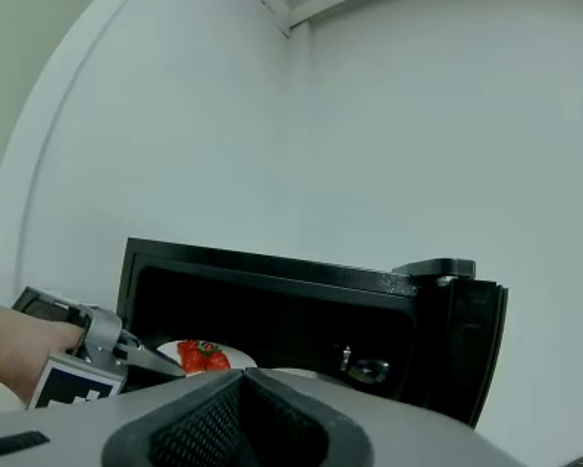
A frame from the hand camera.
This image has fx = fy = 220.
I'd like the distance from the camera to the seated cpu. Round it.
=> The camera can't see the seated cpu from here.
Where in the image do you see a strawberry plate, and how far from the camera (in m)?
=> (207, 359), 0.25 m
